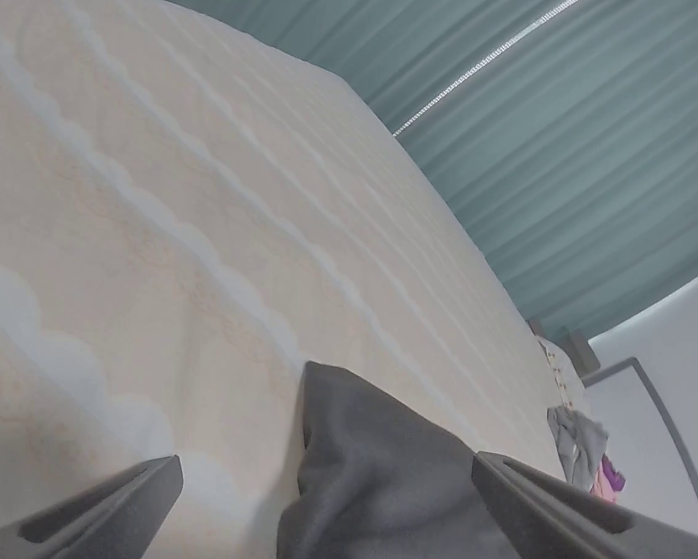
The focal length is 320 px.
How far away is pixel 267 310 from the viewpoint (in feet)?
0.508

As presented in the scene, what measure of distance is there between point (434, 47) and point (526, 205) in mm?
874

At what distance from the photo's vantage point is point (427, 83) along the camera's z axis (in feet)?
4.415

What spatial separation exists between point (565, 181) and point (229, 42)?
161.1 centimetres

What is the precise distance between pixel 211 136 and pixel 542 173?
5.427ft

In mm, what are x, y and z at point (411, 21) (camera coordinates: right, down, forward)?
(295, -1165, 1220)

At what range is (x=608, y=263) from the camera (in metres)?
1.525

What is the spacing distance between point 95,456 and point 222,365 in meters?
0.058

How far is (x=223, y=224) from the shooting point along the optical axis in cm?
16.4

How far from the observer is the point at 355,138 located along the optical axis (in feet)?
1.917

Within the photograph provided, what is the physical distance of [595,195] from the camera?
1384 mm

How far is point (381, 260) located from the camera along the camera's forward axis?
1.036 feet

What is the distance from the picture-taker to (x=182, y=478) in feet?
0.264

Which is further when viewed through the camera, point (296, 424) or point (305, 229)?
point (305, 229)

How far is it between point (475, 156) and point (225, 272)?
5.211 feet

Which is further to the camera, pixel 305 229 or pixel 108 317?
pixel 305 229

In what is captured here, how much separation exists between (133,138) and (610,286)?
2.193 metres

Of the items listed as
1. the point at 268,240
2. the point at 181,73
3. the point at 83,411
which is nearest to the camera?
the point at 83,411

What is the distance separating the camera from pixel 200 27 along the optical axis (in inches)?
13.04

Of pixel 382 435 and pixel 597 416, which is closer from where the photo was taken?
pixel 382 435

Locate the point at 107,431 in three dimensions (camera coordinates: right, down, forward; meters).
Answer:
(-0.071, 0.044, 0.072)

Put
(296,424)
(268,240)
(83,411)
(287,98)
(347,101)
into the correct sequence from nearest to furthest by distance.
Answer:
(83,411)
(296,424)
(268,240)
(287,98)
(347,101)

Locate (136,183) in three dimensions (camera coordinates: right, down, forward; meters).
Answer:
(-0.100, -0.048, 0.131)
